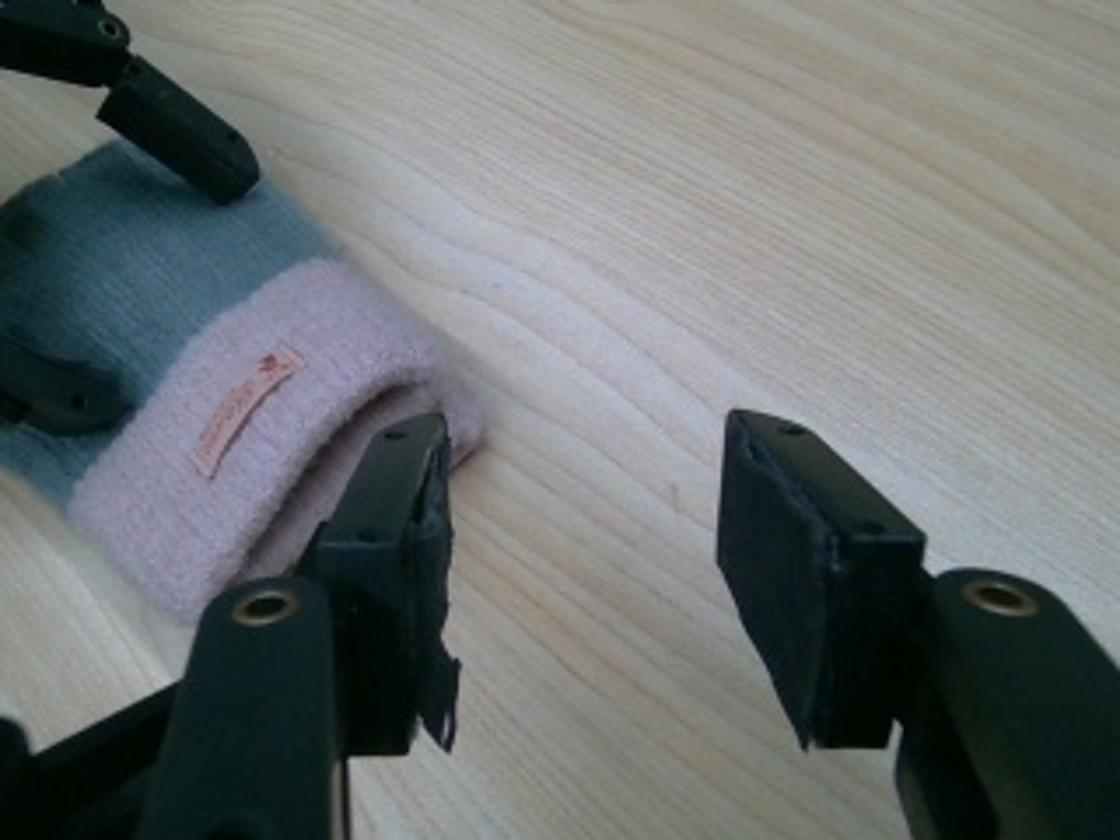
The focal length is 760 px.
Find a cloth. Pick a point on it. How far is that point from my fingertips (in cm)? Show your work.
Where the fingertips would meet: at (583, 464), depth ~ 11.2 cm
Cloth: at (197, 295), depth ~ 20.4 cm
Ahead = object depth - fingertip depth = 20.4 - 11.2 = 9.2 cm
Right of the fingertips ~ -9.6 cm
Down from the fingertips ~ -4.0 cm
Distance = sqrt(ahead**2 + right**2 + down**2) = sqrt(9.2**2 + (-9.6)**2 + (-4.0)**2) = 13.9 cm
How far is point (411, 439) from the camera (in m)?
0.10
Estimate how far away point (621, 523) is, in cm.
18.3
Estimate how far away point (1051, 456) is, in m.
0.18
